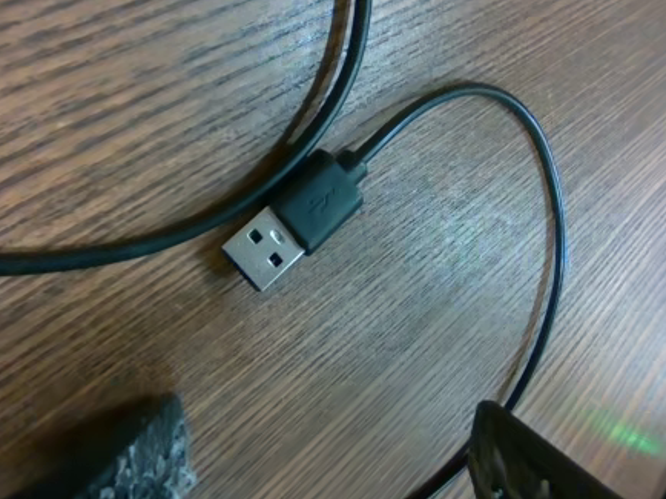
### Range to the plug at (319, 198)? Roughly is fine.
It's roughly 10 cm from the lens.

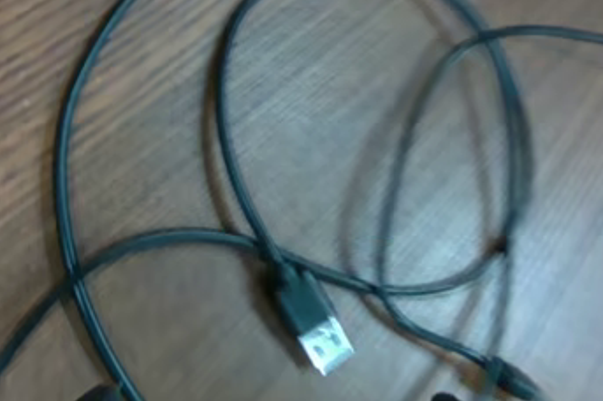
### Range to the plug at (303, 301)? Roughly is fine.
It's roughly 16 cm from the lens.

